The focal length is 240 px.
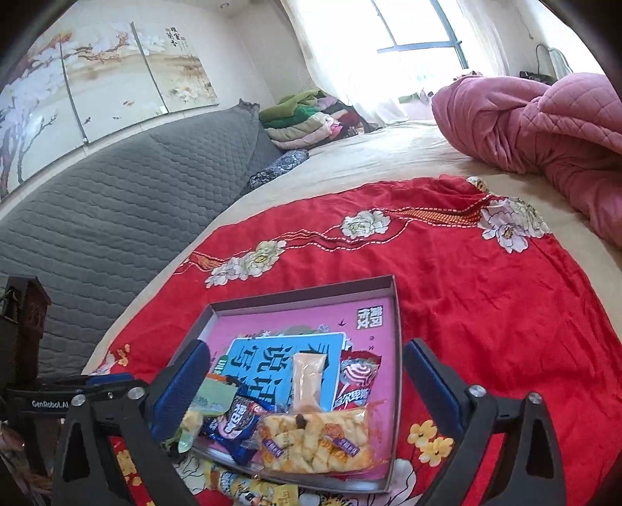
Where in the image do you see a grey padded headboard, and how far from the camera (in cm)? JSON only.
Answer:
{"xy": [117, 210], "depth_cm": 63.8}

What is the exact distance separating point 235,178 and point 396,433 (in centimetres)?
134.5

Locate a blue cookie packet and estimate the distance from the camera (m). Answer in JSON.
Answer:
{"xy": [233, 424], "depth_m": 0.185}

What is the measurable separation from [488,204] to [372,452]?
14.45 inches

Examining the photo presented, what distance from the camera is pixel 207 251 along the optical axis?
0.655m

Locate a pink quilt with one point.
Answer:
(544,125)

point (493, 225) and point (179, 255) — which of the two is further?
point (179, 255)

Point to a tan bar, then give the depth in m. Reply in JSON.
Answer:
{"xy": [307, 382], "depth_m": 0.205}

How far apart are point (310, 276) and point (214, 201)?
907mm

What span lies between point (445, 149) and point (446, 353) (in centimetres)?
76.9

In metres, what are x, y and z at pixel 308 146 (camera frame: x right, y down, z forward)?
(0.004, -0.957, 1.651)

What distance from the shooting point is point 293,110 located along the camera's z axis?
1513mm

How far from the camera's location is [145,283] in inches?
27.68

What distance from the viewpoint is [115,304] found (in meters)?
0.585

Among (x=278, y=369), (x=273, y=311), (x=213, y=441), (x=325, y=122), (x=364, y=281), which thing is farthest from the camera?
(x=325, y=122)

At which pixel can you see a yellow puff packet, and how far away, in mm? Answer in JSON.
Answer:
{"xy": [315, 440], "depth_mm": 131}

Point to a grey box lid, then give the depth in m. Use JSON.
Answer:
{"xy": [397, 311], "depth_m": 0.225}

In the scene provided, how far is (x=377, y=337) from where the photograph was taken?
24.0cm

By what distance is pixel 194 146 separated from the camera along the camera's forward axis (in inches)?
39.61

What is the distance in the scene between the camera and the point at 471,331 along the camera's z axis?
188 mm

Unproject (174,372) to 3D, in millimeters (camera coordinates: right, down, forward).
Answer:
(-52, 39, 77)

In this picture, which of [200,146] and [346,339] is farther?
[200,146]

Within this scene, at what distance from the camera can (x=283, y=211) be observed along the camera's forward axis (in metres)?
0.633
